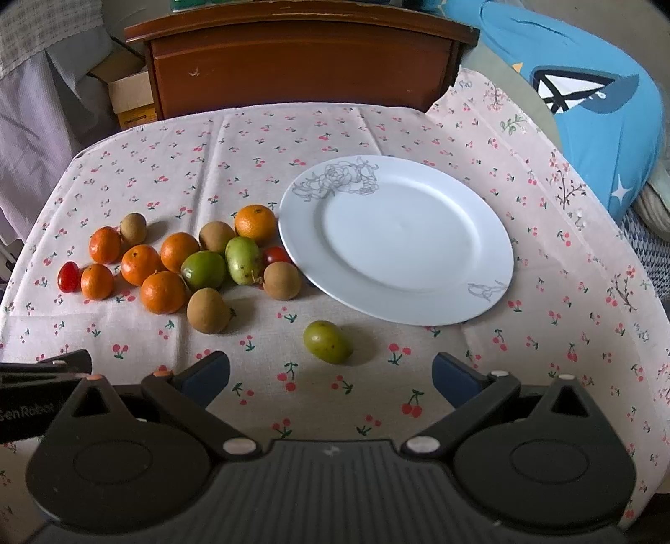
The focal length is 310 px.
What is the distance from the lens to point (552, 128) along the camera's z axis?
235 millimetres

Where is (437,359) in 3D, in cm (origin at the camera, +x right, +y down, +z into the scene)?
(4.5, 3.3, 12.4)

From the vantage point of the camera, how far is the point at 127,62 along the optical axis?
0.487 metres

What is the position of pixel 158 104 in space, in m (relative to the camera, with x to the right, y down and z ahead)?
(-0.263, -0.271, 0.366)

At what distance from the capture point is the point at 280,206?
0.253m

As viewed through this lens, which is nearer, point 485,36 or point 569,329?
point 569,329

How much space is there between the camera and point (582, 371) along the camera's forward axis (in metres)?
0.188

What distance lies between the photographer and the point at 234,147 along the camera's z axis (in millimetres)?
332

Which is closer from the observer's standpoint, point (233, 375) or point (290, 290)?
point (233, 375)

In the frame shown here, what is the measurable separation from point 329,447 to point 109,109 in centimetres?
69.7

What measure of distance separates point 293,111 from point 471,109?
25.4 cm

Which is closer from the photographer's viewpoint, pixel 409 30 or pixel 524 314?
pixel 524 314

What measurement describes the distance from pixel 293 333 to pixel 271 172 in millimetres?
186

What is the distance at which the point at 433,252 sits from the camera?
0.822 ft

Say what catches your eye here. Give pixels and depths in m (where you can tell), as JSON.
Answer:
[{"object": "white plate", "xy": [396, 238], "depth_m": 0.257}, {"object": "brown wooden cabinet", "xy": [302, 58], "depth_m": 0.349}, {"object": "blue cushion", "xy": [594, 109]}]

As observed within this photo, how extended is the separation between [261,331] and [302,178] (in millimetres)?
153

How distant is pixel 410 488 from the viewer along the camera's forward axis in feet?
0.143

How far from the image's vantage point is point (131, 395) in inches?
2.83
